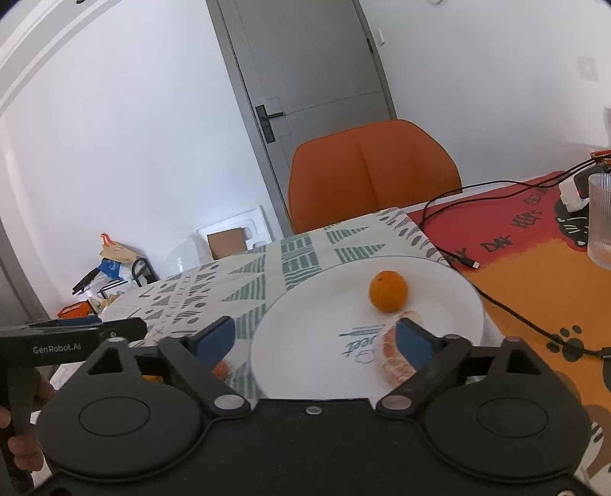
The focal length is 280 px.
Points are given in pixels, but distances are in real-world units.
From point column 541, row 331, how far is point column 154, row 303?
58.3 cm
Give the depth of point column 448, row 303 relative to the camera.
23.4 cm
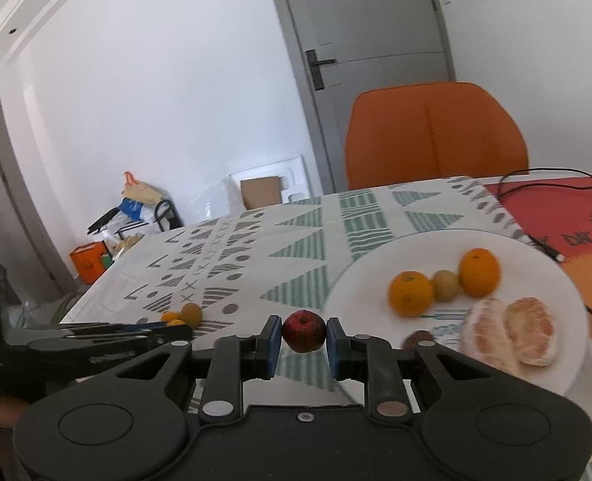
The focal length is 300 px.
From point column 553, row 209, how far is point column 431, row 72?
139.5 cm
Give the depth of point column 293, row 232 relative to the camera.
41.9 cm
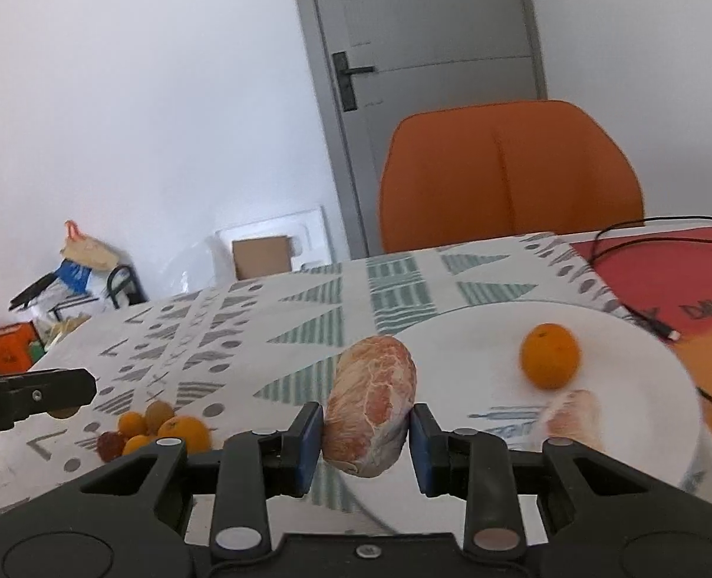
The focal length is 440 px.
From point column 62, row 112, how far is point column 26, row 213?
57.6 cm
Give the depth of point column 213, row 235 relative to the camera.
174.8 cm
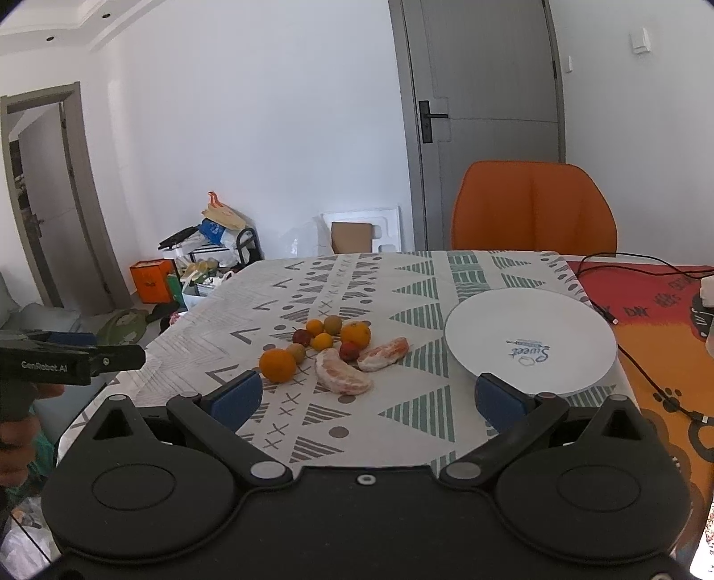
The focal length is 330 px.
From point column 300, row 320, how far is point column 372, row 165?
147.5 cm
Give the depth of point column 300, row 320 relative to the camera.
49.2 cm
